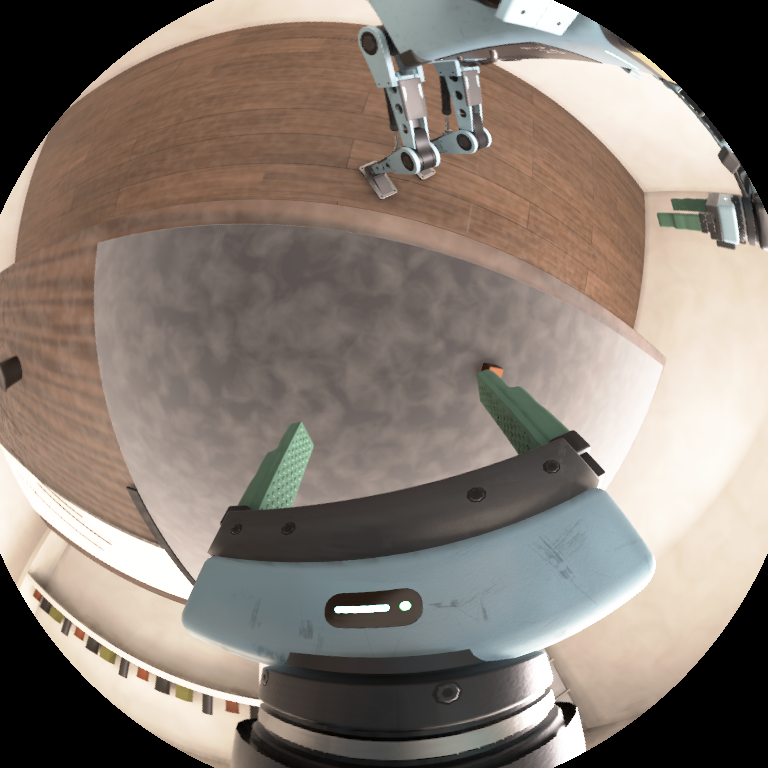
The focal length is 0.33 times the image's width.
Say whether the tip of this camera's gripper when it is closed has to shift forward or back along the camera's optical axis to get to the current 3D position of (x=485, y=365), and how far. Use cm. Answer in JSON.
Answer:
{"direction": "forward", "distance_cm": 22.9}

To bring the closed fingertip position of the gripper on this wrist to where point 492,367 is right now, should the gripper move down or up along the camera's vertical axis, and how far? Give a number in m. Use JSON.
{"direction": "up", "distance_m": 0.043}

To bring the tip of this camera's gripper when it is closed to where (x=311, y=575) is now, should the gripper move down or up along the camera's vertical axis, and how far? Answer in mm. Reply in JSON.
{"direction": "down", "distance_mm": 25}

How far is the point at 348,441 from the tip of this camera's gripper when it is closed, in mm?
264

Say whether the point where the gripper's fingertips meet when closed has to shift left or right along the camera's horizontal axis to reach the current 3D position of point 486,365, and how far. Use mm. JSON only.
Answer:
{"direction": "right", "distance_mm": 159}

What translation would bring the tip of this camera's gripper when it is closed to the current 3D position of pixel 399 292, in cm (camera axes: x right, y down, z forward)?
(1.7, -14.0, 17.3)

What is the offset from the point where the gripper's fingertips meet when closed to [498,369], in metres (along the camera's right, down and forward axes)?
(0.178, -0.040, 0.221)

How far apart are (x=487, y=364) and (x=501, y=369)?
0.99 inches

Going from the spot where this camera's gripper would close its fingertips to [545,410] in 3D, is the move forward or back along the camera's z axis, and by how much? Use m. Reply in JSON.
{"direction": "back", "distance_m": 0.063}

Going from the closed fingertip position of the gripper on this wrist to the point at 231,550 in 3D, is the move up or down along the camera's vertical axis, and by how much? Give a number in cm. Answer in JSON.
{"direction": "down", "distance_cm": 3.1}

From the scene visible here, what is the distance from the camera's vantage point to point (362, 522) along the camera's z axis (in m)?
0.056

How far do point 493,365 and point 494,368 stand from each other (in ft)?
0.035

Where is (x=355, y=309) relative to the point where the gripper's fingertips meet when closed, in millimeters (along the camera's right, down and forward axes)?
(-41, -116, 172)

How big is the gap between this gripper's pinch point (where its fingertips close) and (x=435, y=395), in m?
0.255

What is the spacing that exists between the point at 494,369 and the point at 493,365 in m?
0.011

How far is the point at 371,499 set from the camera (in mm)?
62

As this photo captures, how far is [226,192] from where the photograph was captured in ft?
2.501

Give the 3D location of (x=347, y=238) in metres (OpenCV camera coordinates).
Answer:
(-0.047, -0.187, 0.286)

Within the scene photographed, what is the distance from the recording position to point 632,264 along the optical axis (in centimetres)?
125.6

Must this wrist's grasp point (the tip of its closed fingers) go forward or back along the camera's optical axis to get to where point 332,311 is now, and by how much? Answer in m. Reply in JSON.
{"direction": "forward", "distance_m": 0.167}
